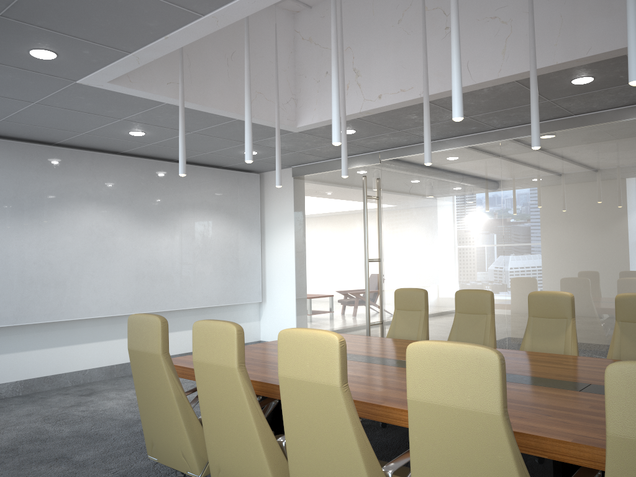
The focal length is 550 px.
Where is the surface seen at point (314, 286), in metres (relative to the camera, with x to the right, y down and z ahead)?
(-0.06, 0.86, 9.85)

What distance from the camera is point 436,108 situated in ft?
21.1

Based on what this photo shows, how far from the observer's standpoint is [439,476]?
2404 millimetres

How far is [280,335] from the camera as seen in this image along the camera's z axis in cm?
296

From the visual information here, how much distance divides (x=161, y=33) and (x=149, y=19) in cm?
25

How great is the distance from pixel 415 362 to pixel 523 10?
418cm

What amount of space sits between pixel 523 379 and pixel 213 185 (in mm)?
7141

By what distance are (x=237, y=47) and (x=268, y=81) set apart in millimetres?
561

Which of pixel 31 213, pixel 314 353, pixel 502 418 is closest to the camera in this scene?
pixel 502 418

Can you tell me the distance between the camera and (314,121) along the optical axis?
6.97 m

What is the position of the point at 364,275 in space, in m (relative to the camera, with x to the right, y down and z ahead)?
(0.77, 0.61, 9.12)

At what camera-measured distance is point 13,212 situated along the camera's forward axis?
736 centimetres

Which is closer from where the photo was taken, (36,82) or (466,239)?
(36,82)

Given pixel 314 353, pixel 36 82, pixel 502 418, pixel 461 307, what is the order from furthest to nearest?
pixel 461 307 > pixel 36 82 > pixel 314 353 > pixel 502 418

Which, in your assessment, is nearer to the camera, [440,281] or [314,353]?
[314,353]

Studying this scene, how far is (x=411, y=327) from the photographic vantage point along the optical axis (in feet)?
20.9

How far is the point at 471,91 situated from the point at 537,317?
7.96 ft

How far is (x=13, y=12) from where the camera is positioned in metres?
3.77

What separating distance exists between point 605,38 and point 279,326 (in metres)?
7.41

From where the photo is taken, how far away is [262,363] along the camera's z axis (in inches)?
183

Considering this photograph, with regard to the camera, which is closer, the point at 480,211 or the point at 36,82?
the point at 36,82

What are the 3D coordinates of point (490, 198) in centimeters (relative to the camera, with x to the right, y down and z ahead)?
(240, -56, 768)

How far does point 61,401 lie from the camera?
713cm
